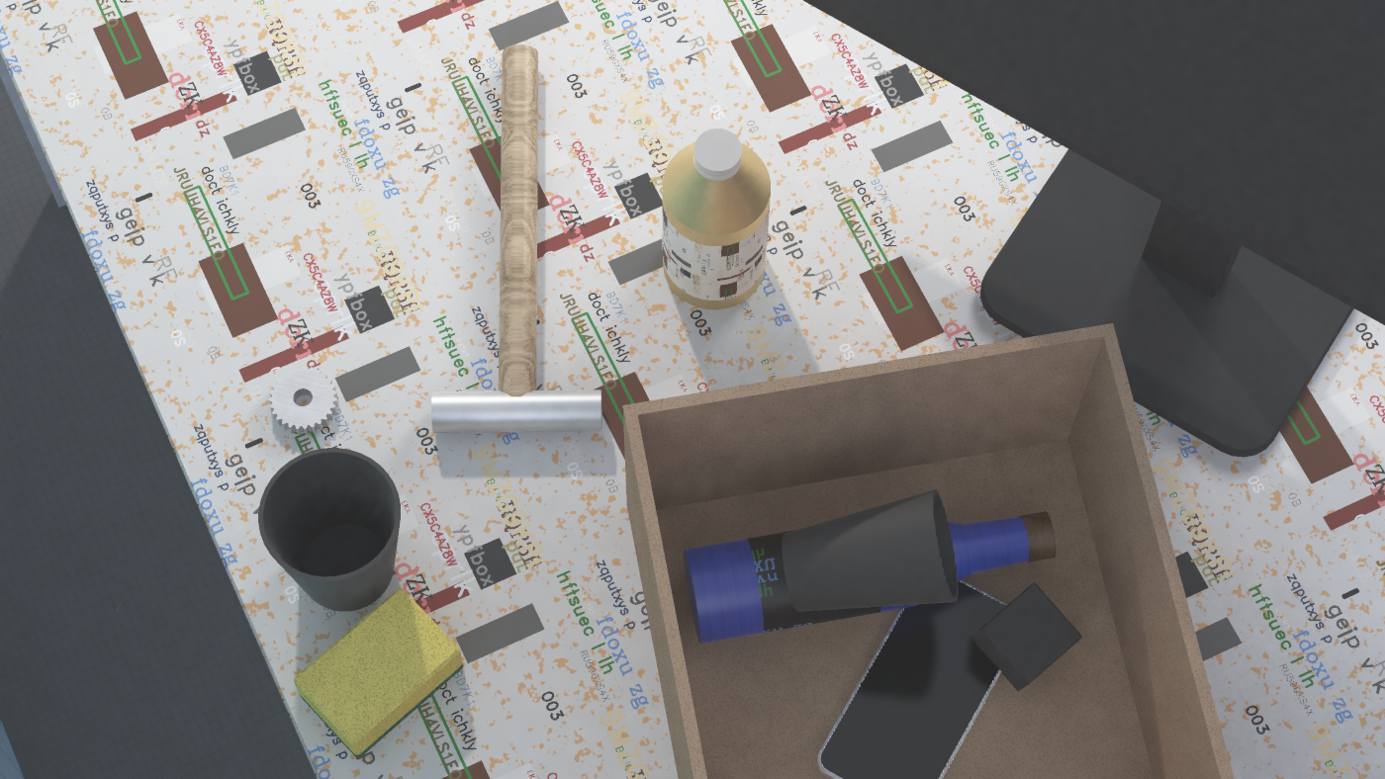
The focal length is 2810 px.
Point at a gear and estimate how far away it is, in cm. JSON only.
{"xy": [309, 412], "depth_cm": 183.8}
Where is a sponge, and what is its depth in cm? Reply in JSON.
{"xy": [379, 672], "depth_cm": 174.5}
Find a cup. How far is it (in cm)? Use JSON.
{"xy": [333, 526], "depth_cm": 181.5}
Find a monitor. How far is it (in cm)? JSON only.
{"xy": [1222, 164], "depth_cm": 170.9}
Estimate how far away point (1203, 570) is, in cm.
181.2
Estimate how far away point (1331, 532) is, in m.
1.823
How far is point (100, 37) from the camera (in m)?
1.959
